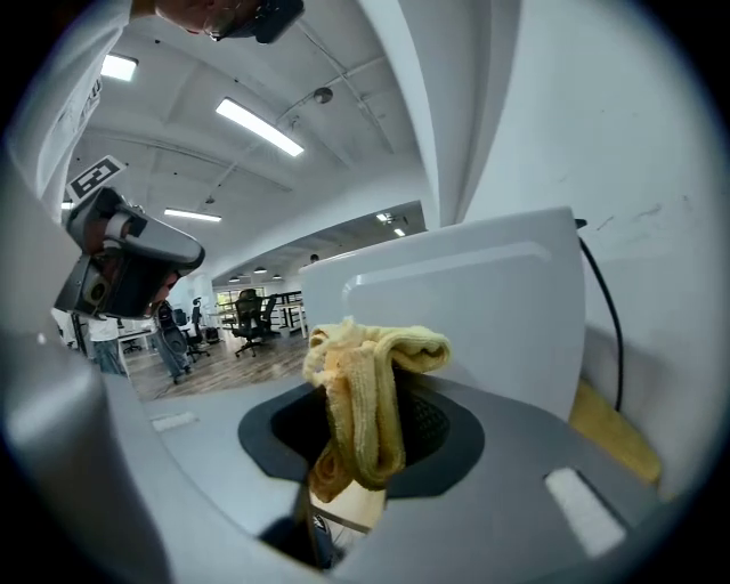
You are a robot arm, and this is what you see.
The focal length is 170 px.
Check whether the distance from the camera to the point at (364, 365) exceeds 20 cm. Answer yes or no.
no
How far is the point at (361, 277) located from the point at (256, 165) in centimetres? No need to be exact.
Looks like 362 cm.
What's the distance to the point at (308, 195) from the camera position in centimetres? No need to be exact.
Its depth is about 322 cm.
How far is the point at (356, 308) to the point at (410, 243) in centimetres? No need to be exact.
About 8 cm apart.
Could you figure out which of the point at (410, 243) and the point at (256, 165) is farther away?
I think the point at (256, 165).
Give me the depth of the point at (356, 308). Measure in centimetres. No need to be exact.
About 18 cm from the camera.
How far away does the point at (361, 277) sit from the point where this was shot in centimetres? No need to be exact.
Depth: 18 cm.
